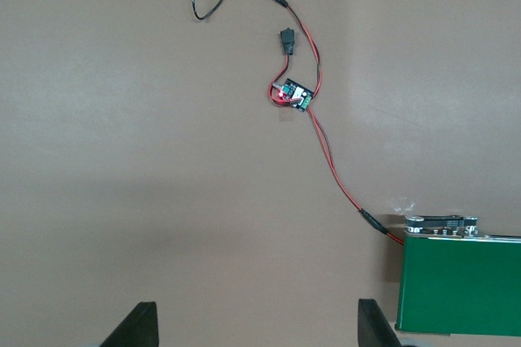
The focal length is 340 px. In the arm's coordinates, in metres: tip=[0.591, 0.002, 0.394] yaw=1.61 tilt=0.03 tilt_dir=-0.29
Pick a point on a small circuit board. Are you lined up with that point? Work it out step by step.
Small circuit board: pixel (293, 97)
Where the gripper would land: (278, 187)
Error right in the picture: about 0.029 m
Error up in the picture: about 0.146 m
Picture right, in the arm's axes = (cos(yaw), sin(yaw)) = (cos(1.61), sin(1.61)) = (-0.039, 0.999)
Picture up, in the arm's axes = (-sin(yaw), cos(yaw)) = (-0.999, -0.039)
Move = error right * picture right + error up * picture up = 0.029 * (-0.039, 0.999) + 0.146 * (-0.999, -0.039) = (-0.147, 0.023) m
Goal = tip + move = (0.591, 0.002) + (-0.147, 0.023) = (0.444, 0.025) m
Length of the move = sqrt((-0.147)^2 + 0.023^2) = 0.149 m
Lined up (within 0.02 m)? 0.149 >= 0.02, so no
